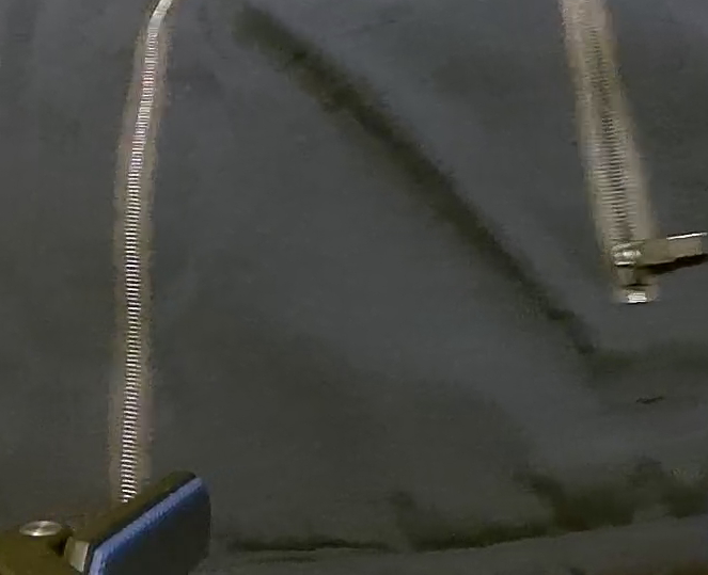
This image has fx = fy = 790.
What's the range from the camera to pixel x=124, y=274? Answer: 256 mm
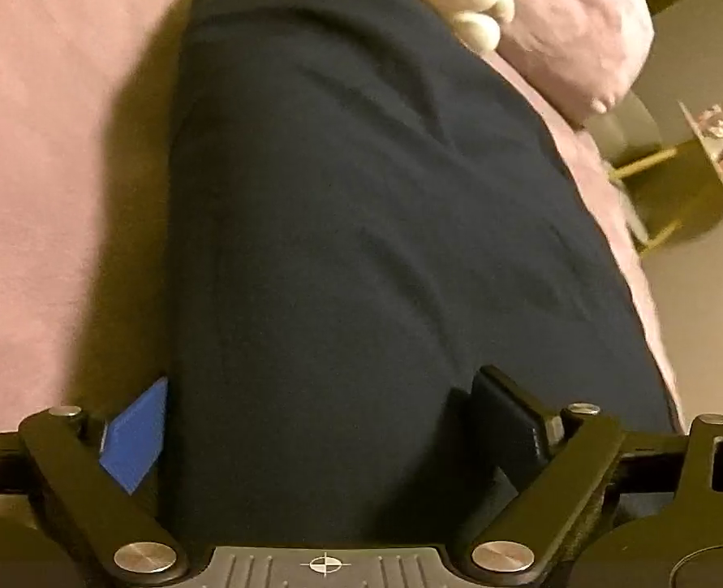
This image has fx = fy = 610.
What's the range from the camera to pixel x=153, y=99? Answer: 265 mm
